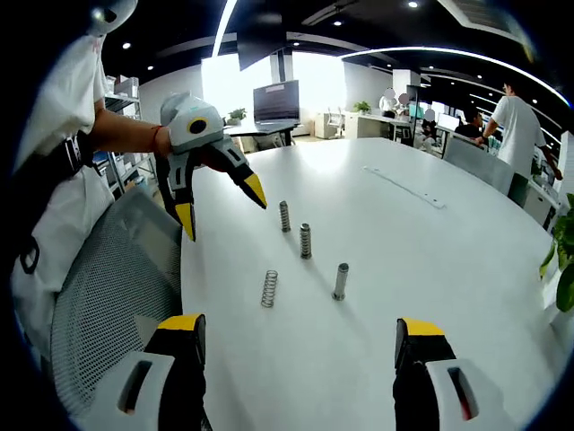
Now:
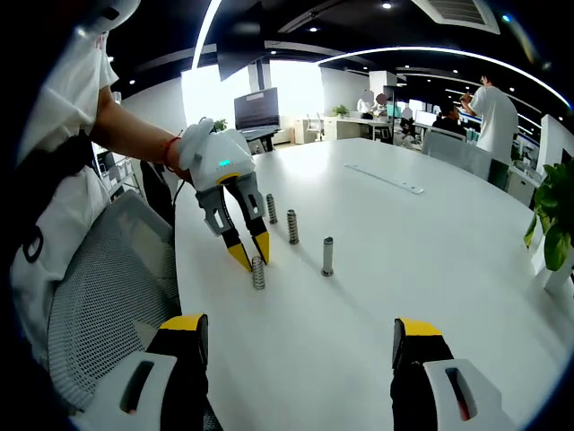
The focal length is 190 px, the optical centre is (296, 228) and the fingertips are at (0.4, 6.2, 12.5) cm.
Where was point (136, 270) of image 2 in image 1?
[140, 272]
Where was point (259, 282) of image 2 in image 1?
[268, 300]
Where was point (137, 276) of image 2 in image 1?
[141, 277]
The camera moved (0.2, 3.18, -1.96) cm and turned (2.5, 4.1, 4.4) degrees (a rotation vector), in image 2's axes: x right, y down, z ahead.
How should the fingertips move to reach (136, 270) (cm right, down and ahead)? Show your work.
In image 1: (140, 272)
Lens distortion: too large to triangulate
Depth by eye ≈ 21.4 cm
Right of the camera ≈ -25.0 cm
Down from the camera ≈ 6.6 cm
Offset = (right, down, depth) − fingertips = (-25.0, 6.6, 21.4) − (0.4, 6.2, 12.5) = (-25.4, 0.4, 8.9) cm
Would the fingertips close on that exact spot? no
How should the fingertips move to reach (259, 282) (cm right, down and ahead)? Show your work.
In image 1: (268, 300)
Lens distortion: small
Corrected for the turn = (268, 300) rotated by (-2.5, -4.1, -4.4) degrees = (259, 313)
Parallax in y = 313 − 282 = 31 px
Pixels from centre = 313 − 228 = 85 px
Depth = (focal length × move down − pixels from centre × move ahead) / parallax = (190 × 3.18 − 85 × (-1.96)) / 31 = (604.2 − (-166.6)) / 31 = 770.8 / 31 = 24.9 cm
Right of the camera ≈ -5.0 cm
Down from the camera ≈ 7.3 cm
Offset = (right, down, depth) − fingertips = (-5.0, 7.3, 24.9) − (0.4, 6.2, 12.5) = (-5.4, 1.1, 12.4) cm
Would the fingertips close on that exact spot? no
